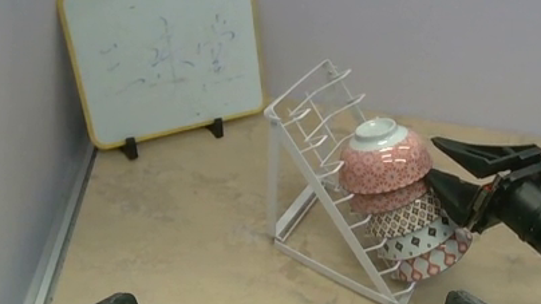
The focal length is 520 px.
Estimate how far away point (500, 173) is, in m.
0.552
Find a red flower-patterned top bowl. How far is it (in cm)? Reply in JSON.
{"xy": [384, 162], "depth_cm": 59.6}
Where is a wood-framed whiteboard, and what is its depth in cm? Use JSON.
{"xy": [162, 58], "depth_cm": 76.2}
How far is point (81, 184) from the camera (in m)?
0.731
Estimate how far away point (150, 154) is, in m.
0.787
